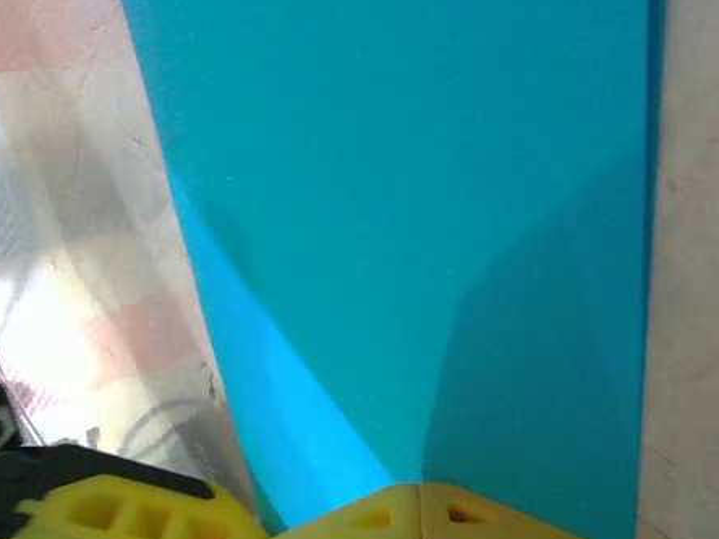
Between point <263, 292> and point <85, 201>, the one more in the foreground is point <263, 292>.
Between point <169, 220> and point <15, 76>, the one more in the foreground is point <169, 220>.
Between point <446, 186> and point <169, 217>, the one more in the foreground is point <446, 186>.
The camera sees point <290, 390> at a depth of 0.119 m.
